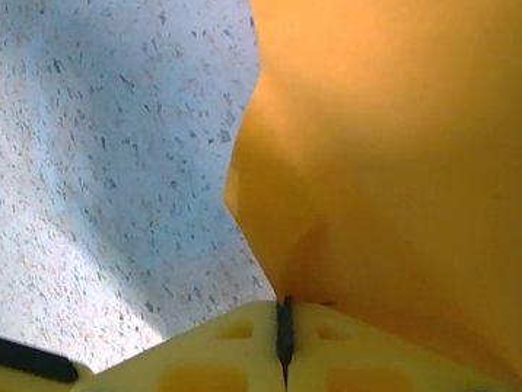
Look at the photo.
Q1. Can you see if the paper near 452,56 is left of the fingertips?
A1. No

